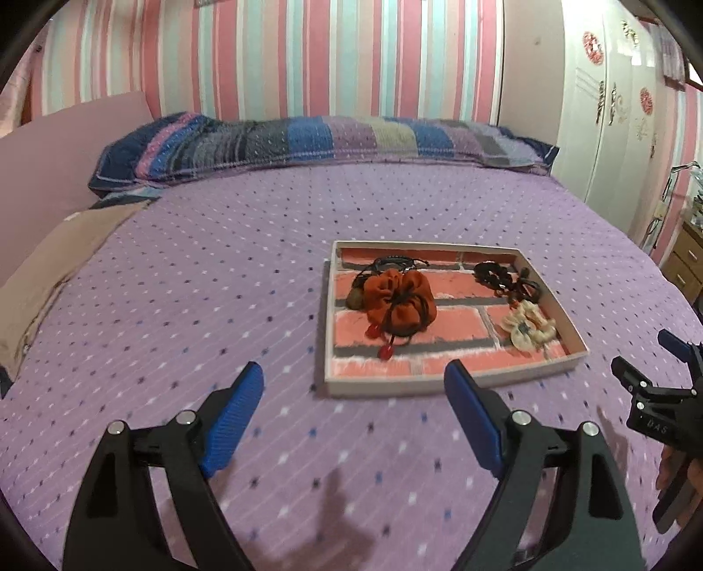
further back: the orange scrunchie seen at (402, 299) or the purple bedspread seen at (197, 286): The purple bedspread
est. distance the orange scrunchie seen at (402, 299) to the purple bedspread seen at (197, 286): 31.7 cm
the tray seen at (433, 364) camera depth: 28.6 cm
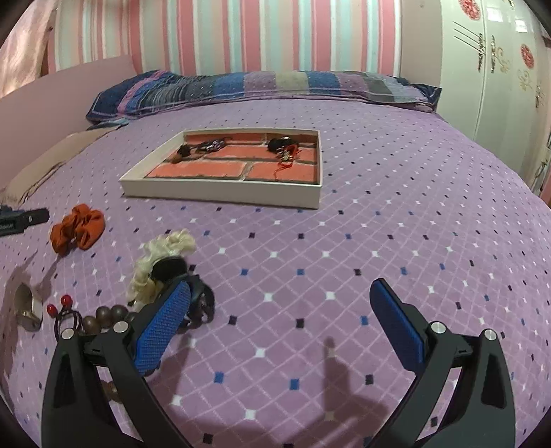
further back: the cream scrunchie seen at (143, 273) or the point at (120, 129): The point at (120, 129)
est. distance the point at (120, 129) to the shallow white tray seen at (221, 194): 99.1 cm
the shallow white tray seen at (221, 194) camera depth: 28.8 cm
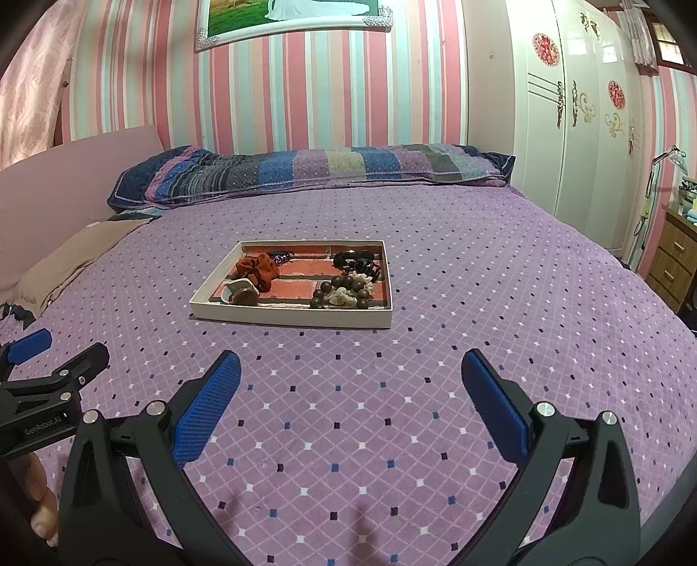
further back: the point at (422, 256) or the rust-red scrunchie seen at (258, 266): The point at (422, 256)
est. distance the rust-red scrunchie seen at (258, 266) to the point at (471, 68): 193.5 cm
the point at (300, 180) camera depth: 114.6 cm
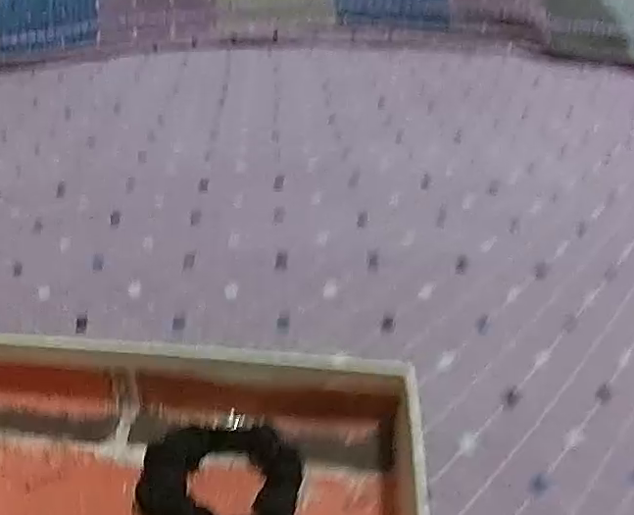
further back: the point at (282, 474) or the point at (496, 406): The point at (496, 406)
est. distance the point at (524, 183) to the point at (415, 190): 9.8 cm
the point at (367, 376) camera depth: 24.0 cm
